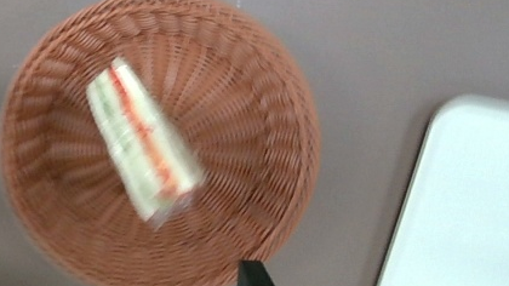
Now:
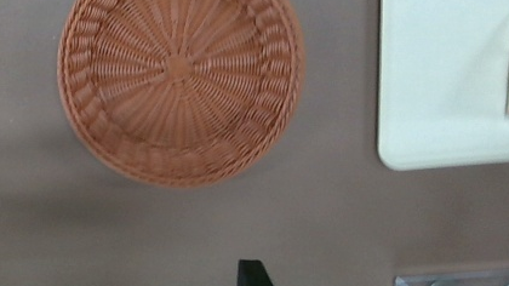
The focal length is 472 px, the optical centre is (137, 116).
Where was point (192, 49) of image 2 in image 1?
[181, 127]
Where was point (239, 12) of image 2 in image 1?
[250, 101]
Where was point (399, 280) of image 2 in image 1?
out of view
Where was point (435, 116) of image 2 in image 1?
out of view
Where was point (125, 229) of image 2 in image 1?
out of view
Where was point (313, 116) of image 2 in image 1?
[304, 247]
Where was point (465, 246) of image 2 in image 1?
out of view
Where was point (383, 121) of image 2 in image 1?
[386, 277]
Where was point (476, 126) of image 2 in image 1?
out of view
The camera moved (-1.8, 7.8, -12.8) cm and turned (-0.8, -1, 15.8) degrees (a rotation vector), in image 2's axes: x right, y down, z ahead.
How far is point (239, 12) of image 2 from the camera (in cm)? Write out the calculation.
Match in image 1: (250, 101)
Lens distortion: small
Corrected for the turn = (250, 101) rotated by (0.8, 1, -15.8) degrees = (249, 63)
Parallax in y = 63 - 12 = 51 px
Pixels from centre = 63 - 116 = -53 px
Depth = (focal length * move down - pixels from centre * move ahead) / parallax = (472 * 7.8 - (-53) * (-12.8)) / 51 = (3681.6 - 678.4) / 51 = 3003.2 / 51 = 58.9 cm
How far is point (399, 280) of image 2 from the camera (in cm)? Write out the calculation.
Match in image 1: out of view, so can't triangulate
Estimated depth ≈ 67.0 cm
